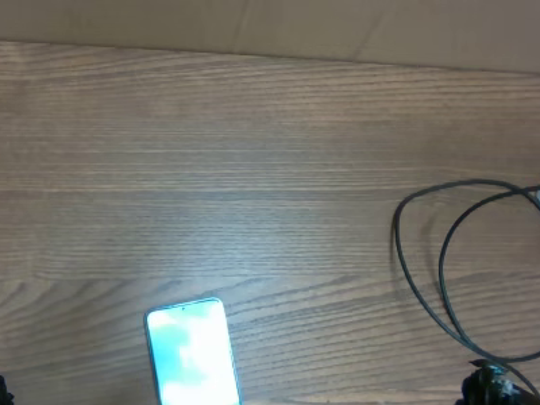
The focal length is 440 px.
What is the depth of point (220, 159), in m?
0.47
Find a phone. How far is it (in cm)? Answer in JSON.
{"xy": [188, 328], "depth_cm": 42.2}
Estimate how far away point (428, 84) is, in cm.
53.6
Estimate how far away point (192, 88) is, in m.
0.48
